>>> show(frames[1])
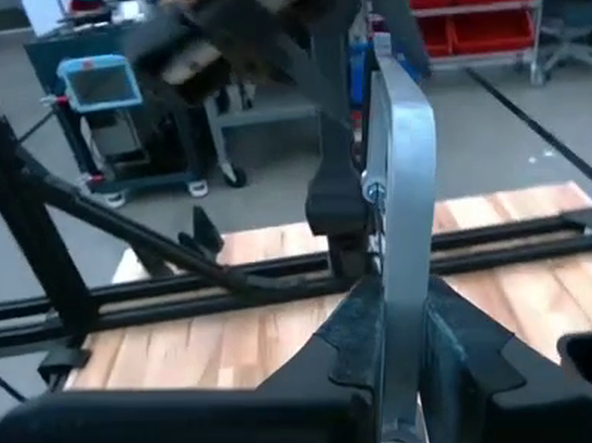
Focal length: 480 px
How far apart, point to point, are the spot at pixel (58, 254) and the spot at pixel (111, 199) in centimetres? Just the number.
215.4
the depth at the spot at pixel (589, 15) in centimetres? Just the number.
311.4
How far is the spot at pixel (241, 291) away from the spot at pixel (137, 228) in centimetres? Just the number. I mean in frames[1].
15.2
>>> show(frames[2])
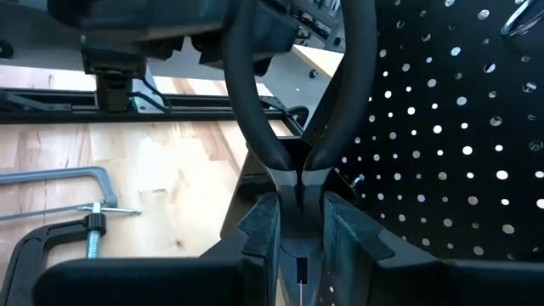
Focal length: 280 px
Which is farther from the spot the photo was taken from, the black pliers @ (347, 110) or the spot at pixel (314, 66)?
spot at pixel (314, 66)
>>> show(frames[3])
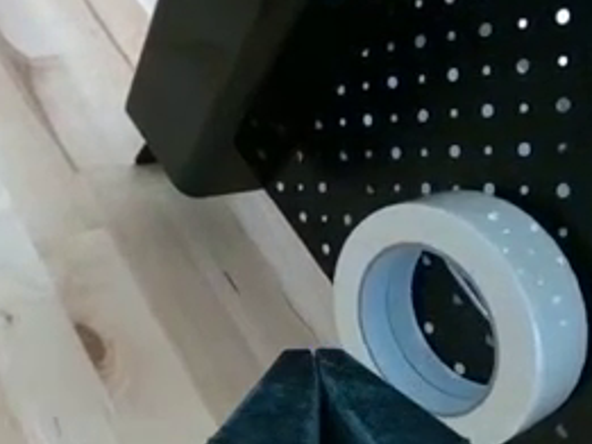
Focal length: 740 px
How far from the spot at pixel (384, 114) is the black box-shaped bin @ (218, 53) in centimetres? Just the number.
8.7
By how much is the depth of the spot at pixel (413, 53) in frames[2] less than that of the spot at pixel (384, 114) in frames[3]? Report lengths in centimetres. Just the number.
14.2
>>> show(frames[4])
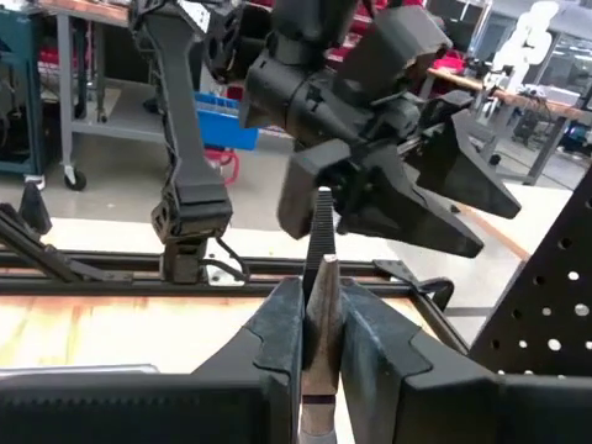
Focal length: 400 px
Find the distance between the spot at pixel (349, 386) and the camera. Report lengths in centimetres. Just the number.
8.5
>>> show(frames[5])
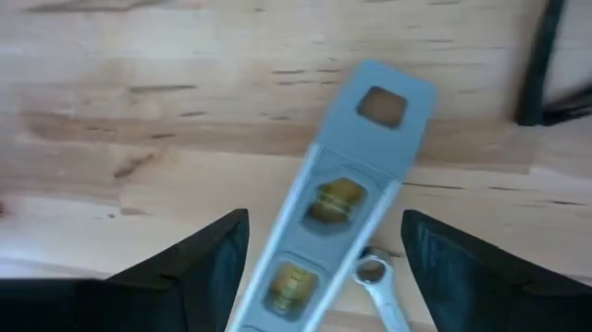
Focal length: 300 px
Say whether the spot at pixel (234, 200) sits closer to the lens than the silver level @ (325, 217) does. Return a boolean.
false
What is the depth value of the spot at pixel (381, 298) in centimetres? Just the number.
15.1
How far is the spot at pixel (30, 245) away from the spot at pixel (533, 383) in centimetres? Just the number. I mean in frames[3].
25.5
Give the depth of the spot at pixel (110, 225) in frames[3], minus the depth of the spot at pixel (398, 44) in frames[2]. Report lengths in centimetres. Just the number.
18.0
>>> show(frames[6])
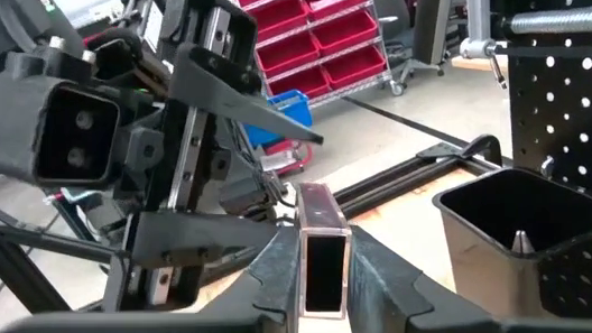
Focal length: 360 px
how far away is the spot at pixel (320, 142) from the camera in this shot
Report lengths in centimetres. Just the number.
16.7
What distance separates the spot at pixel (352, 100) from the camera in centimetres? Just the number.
387.2
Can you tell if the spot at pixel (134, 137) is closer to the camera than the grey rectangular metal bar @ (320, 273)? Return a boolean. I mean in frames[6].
false
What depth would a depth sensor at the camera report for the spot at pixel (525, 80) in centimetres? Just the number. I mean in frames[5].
11.1
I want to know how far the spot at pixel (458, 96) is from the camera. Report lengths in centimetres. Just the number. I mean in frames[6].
297.1
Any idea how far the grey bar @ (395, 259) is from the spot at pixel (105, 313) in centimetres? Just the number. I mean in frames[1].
66.1
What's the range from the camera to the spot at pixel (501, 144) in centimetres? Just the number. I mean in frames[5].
12.1
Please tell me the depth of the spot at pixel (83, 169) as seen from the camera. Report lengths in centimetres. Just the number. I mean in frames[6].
17.0
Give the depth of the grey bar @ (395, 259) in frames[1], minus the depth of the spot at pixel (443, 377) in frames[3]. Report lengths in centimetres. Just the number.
-26.2
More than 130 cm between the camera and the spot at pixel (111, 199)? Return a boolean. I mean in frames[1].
true
